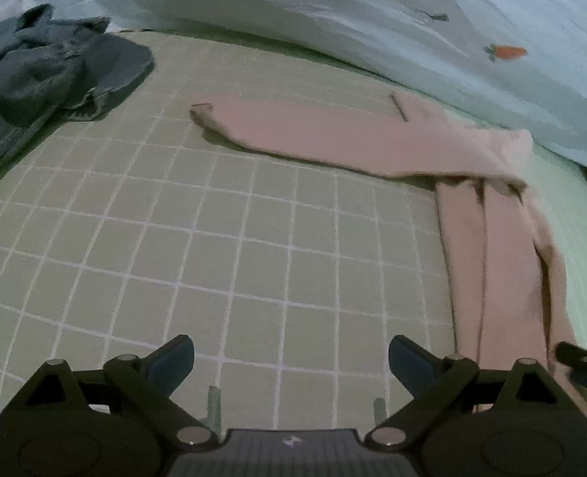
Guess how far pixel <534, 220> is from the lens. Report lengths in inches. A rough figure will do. The distance from the camera to pixel <534, 220> is 14 in.
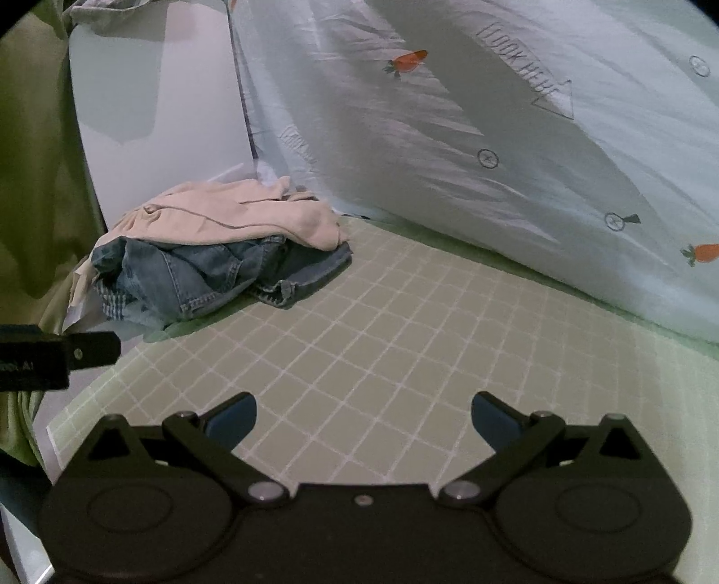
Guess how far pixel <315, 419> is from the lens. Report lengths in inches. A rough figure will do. The distance from the camera to pixel <315, 419> is 12 in.
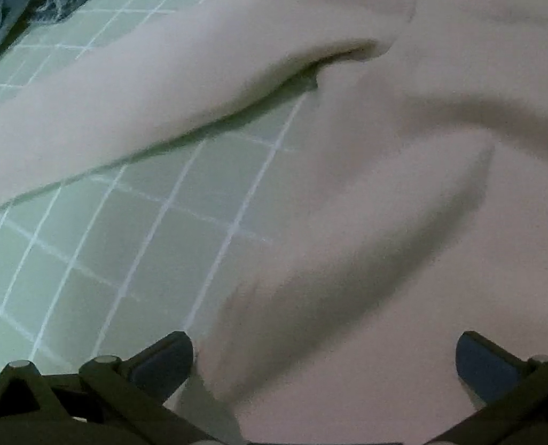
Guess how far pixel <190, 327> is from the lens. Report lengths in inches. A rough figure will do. The distance from the camera to pixel <190, 327> is 7 in.
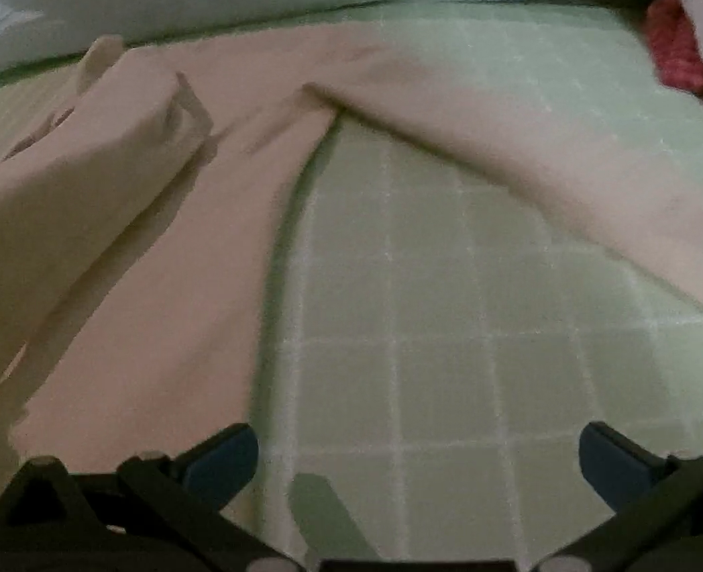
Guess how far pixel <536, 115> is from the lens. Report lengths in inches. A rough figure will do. The distance from the camera to pixel <536, 115> is 12 in.
